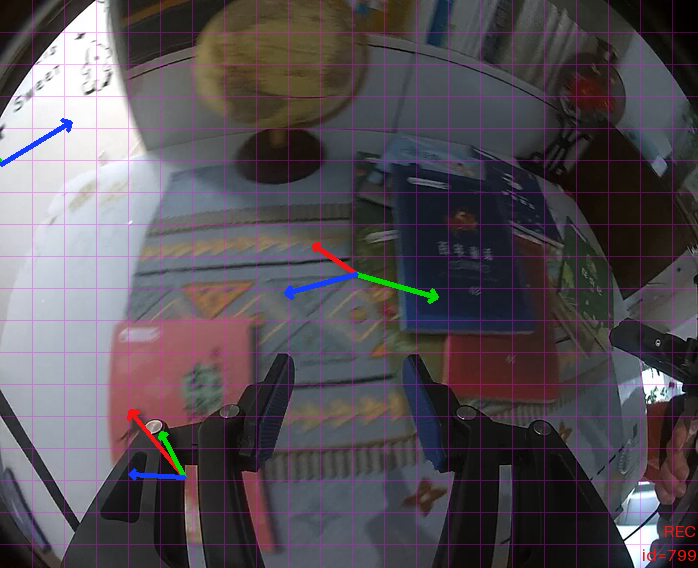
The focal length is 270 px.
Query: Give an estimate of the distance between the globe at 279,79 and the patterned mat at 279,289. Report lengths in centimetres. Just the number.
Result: 21.2
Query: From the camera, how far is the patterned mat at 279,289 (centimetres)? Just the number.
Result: 27.0
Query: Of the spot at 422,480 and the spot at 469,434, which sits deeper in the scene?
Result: spot at 422,480
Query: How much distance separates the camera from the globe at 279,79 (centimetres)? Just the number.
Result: 18.7
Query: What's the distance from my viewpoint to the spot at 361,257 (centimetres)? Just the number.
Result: 28.7
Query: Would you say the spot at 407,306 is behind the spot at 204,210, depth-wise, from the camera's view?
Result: Nope.
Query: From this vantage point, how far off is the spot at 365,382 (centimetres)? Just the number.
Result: 23.7
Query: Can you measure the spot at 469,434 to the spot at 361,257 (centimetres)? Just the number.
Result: 23.5
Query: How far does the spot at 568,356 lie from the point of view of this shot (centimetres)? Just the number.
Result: 26.8
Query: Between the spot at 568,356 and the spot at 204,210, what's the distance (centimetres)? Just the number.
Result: 53.5
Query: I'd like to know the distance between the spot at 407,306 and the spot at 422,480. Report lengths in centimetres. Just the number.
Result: 17.0
